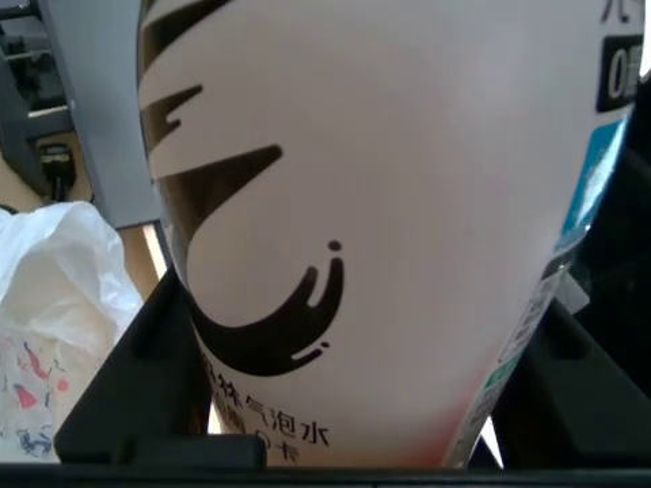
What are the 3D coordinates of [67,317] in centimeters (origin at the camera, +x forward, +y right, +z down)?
(54.2, -32.5, 9.3)

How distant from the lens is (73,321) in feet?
1.780

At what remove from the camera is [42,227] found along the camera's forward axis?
33.6 cm

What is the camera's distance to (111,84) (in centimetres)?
81.9

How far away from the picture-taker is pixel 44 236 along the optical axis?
0.330 m

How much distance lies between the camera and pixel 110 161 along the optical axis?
77.1cm

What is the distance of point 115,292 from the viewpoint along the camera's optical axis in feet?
1.602

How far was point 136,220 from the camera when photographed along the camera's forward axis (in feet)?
2.455

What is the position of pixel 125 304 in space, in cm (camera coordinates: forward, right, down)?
(49.7, -22.9, 6.9)

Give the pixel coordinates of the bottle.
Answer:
[380,204]

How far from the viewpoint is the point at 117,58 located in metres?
0.839

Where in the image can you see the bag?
(27,326)
